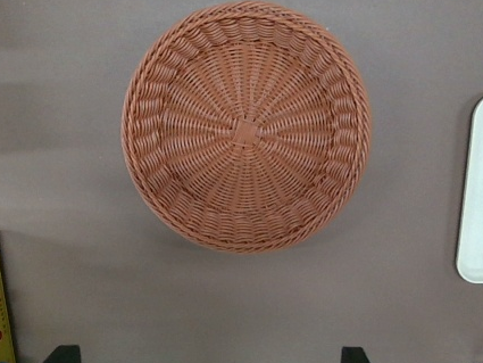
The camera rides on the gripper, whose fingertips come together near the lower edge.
To have my jaws aim straight at the basket at pixel (247, 122), which way in my camera view: up or down? Use a full sentence.
Going by the hand-eye camera, the hand must shift toward the basket at pixel (247, 122) up.

What's the approach-axis offset to the basket at pixel (247, 122) from the fingertips? Use a full sentence.
Ignoring sideways offset, the basket at pixel (247, 122) is ahead of the fingertips along the tool axis by 41.2 centimeters.

In the left-right direction, how far is the basket at pixel (247, 122) from the fingers? Use a full sentence.
Laterally, the basket at pixel (247, 122) lies away from the gripper tips by 1.4 centimeters to the right.

